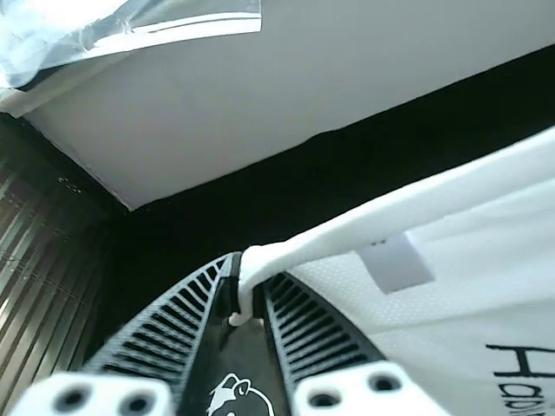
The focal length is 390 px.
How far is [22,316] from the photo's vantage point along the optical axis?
542 millimetres

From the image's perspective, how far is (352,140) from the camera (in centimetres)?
59.0

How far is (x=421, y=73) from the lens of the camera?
0.541 meters

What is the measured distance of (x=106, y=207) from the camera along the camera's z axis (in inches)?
29.36

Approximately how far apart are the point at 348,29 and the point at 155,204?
42.8cm

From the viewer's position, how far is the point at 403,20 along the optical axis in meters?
0.494

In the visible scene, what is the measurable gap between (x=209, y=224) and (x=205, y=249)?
0.048 m

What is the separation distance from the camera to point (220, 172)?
0.691m

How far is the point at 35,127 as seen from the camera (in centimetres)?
62.9

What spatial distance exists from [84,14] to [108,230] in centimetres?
39.5

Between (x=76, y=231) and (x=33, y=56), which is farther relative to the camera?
(x=76, y=231)

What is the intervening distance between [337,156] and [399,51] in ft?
0.525

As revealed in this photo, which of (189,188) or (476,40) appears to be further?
(189,188)

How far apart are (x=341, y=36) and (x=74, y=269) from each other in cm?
54.0

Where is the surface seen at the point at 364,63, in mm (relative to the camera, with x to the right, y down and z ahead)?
(132, -187, 537)

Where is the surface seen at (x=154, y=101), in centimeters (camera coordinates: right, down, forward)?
(-16.7, -14.8, 58.4)

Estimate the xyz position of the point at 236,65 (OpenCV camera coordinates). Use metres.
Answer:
(-0.043, -0.187, 0.541)

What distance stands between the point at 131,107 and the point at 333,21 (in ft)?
1.027

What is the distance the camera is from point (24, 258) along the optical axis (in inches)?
22.63

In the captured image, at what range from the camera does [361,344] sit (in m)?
0.087
